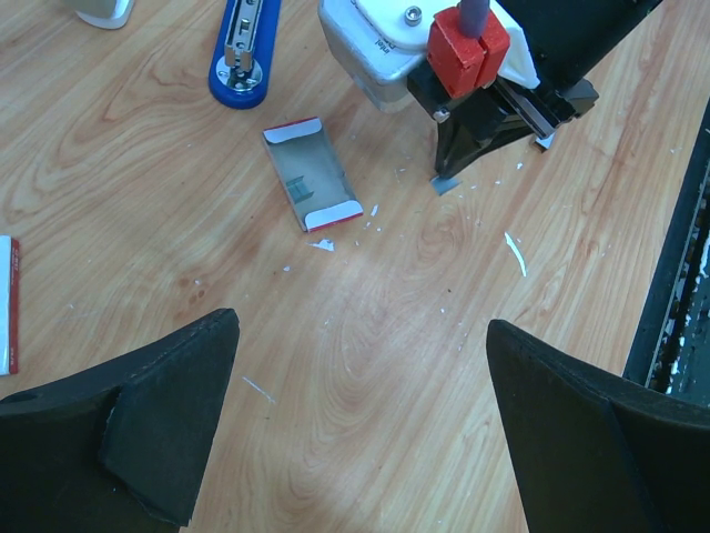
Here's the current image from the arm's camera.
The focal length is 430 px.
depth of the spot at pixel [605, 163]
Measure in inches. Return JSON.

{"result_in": 13.9}

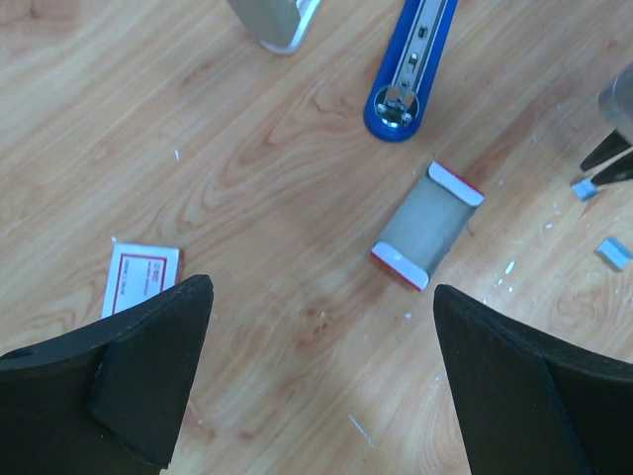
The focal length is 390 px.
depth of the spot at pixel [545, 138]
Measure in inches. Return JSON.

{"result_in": 10.0}

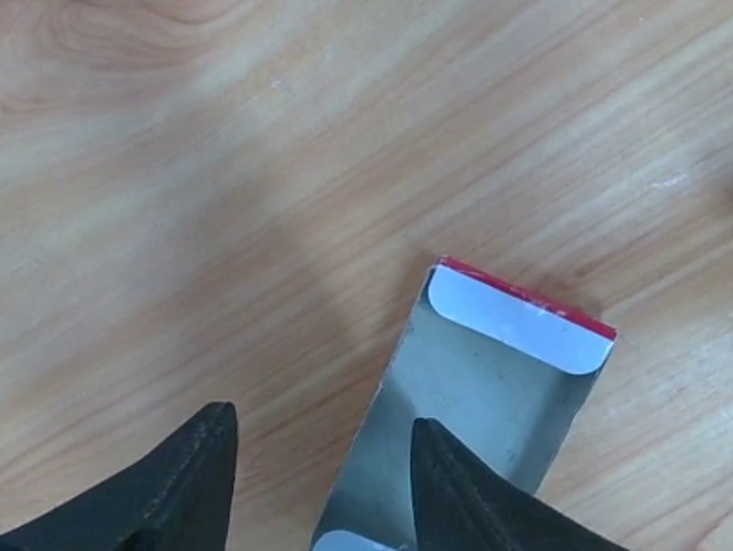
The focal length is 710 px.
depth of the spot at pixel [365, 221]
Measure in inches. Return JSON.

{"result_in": 5.9}

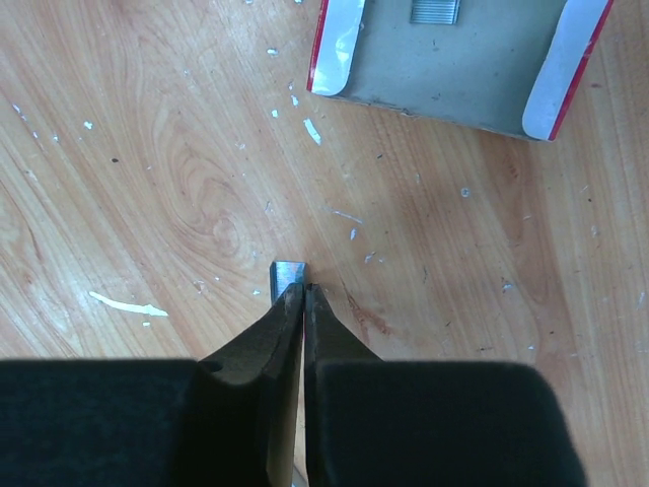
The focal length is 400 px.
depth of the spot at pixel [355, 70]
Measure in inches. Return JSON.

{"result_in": 4.6}

